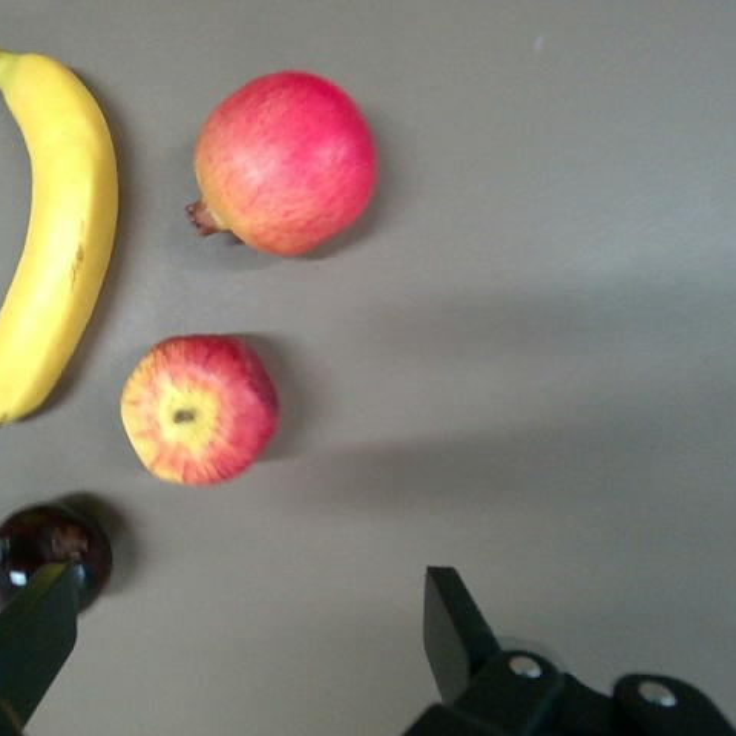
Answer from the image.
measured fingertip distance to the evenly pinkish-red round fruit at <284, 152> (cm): 16.2
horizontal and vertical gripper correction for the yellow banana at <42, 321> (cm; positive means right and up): (-10.7, +7.7)
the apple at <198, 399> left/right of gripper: left
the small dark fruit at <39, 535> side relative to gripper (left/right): left
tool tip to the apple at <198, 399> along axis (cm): 9.1
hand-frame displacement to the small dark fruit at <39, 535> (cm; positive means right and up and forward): (-10.8, -2.5, +11.5)
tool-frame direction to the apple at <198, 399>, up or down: up
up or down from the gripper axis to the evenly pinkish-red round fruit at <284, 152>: up
